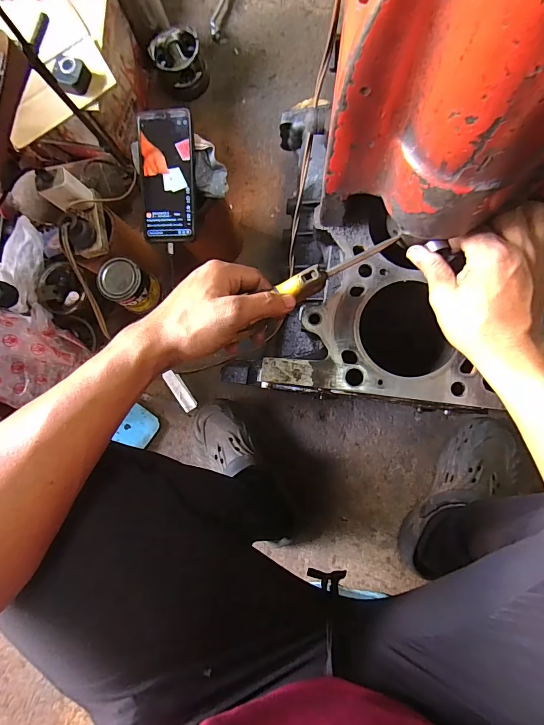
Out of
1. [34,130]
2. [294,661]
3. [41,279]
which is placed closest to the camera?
[294,661]

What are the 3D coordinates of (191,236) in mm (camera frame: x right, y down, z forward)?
(-113, -176, 528)

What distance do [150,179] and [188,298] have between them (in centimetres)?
32.6

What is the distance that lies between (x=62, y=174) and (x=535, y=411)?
0.602 metres

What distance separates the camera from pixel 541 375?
0.270 m

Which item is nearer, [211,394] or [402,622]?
[402,622]

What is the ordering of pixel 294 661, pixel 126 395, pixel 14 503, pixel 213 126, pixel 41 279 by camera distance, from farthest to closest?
pixel 213 126 → pixel 41 279 → pixel 294 661 → pixel 126 395 → pixel 14 503

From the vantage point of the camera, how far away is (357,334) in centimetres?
36.5

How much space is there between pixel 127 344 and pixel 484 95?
25.0 centimetres

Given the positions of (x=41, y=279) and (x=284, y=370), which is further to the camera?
(x=41, y=279)

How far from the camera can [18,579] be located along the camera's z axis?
240 millimetres

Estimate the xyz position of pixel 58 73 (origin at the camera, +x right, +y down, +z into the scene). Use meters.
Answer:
(-0.325, -0.441, 0.577)

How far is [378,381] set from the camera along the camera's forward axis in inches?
14.03

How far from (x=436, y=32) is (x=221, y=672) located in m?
0.459

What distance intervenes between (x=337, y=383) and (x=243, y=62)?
2.480ft

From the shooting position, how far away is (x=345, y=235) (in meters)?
0.375

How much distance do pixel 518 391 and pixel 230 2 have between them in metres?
0.950

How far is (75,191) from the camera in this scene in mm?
531

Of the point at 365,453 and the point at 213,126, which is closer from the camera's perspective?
the point at 365,453

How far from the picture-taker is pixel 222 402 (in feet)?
2.144

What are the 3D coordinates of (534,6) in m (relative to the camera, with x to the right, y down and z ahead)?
(0.093, -0.126, 0.135)

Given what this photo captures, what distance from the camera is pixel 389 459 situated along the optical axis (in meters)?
0.654

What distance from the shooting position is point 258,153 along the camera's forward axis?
747mm
